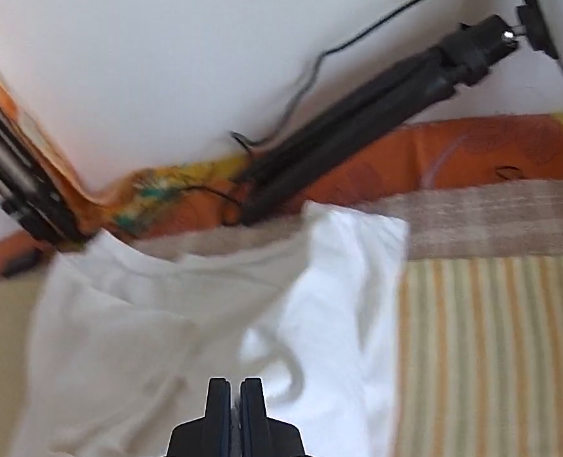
> I'd like the distance from the camera to the spot at (429, 144).
1: 15.6 cm
2: 24.8 cm
2
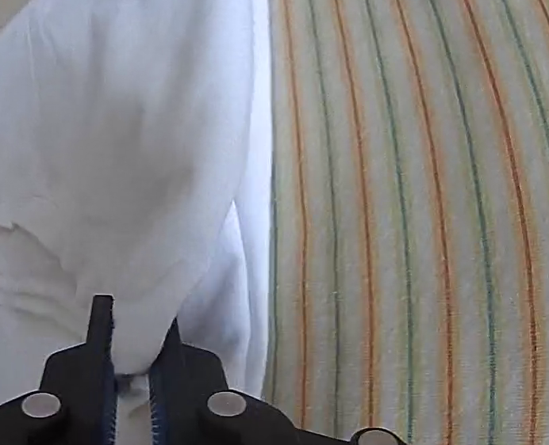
> I'd like the distance from the camera to the spot at (427, 322).
1: 8.7 cm
2: 17.6 cm
3: 24.9 cm
4: 12.4 cm
4
